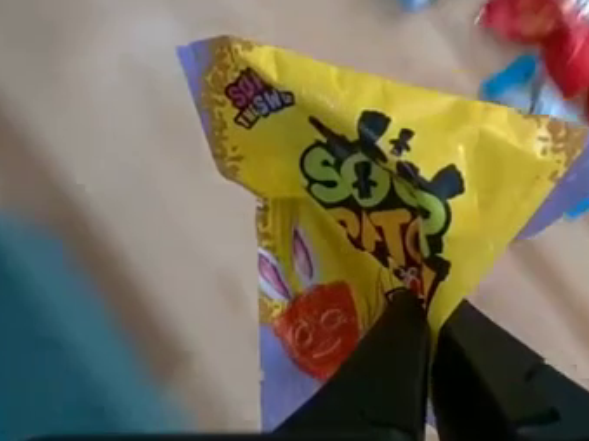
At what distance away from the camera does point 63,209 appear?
13.39 inches

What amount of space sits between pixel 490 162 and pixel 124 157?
0.280 meters

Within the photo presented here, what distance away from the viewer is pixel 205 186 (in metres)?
0.331

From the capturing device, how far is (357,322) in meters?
0.112

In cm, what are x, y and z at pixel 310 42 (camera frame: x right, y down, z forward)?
(1.0, -10.2, 32.7)

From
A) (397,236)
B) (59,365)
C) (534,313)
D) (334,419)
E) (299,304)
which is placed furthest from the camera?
(59,365)

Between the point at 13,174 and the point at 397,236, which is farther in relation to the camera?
the point at 13,174

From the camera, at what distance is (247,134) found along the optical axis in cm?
10.9

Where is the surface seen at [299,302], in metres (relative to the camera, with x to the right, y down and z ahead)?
(0.002, 0.017, 0.120)

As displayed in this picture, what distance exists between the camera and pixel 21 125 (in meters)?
0.345

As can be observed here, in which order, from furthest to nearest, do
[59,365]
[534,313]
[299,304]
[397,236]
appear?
[59,365], [534,313], [299,304], [397,236]

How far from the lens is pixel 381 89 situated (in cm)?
9.4

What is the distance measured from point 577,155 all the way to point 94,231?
296 millimetres

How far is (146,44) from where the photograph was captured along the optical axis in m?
0.338

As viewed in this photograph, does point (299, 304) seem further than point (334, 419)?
Yes

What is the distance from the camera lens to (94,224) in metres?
0.338

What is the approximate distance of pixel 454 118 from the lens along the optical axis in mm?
90

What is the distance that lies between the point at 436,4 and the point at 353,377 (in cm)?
29.8

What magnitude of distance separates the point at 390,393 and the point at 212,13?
1.012 ft

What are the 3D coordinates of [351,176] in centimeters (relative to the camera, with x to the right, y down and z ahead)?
(1.0, -0.8, 9.9)

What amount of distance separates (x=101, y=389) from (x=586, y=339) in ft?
0.902

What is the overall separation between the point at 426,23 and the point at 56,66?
213mm

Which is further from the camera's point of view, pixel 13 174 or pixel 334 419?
pixel 13 174
